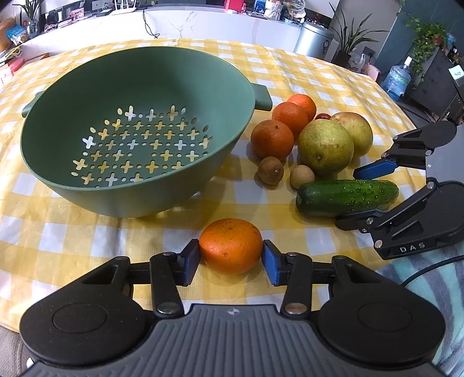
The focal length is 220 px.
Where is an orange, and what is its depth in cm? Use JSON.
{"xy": [231, 246], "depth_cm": 13.3}
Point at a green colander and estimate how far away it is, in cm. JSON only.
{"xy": [58, 162], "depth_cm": 14.7}
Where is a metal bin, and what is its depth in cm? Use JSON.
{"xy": [314, 39], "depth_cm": 120.0}
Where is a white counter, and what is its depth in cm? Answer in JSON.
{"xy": [202, 20], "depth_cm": 119.7}
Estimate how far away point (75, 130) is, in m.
0.178
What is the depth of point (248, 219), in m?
0.190
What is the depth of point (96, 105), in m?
0.197
